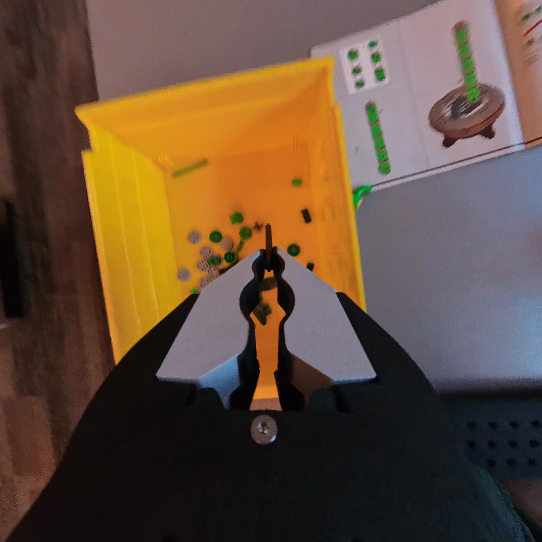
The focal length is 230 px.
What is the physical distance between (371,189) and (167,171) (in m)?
0.250

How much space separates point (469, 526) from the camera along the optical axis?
0.126ft

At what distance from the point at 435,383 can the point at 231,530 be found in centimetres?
32.6

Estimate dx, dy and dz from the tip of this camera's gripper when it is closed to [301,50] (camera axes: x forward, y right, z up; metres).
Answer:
(0.113, 0.037, 0.243)

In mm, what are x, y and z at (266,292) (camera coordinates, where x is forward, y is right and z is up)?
(283, -5, -27)

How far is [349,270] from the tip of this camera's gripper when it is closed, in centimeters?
7.6

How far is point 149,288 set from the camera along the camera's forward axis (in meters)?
0.241

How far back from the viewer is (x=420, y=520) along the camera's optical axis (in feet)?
0.127

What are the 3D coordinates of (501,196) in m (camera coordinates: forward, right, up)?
(0.255, 0.258, 0.083)

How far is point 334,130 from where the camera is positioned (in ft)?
0.576

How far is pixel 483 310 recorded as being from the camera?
0.865 ft

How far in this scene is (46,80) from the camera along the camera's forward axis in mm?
1039

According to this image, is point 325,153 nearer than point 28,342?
Yes

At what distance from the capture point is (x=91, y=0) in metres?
0.285

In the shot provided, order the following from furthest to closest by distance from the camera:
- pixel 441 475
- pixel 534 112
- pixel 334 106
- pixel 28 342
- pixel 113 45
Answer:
pixel 28 342
pixel 113 45
pixel 534 112
pixel 334 106
pixel 441 475

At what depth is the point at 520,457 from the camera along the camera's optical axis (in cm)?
25.0

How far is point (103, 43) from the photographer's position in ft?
0.942

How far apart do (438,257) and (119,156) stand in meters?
0.359

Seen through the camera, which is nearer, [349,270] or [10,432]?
[349,270]

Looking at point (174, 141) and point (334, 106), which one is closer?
point (334, 106)

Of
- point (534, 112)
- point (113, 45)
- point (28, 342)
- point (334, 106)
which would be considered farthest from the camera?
point (28, 342)

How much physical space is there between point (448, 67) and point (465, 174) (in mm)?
117

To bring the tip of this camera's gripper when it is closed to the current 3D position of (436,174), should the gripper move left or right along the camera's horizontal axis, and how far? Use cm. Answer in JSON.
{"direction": "right", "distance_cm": 19.0}

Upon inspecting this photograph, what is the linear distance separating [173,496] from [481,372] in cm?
35.9

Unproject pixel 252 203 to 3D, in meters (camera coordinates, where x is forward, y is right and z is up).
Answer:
(0.278, -0.023, 0.082)

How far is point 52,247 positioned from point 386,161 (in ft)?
4.727

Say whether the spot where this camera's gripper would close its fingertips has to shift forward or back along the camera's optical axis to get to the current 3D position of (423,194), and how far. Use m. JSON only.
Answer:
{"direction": "forward", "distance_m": 0.110}
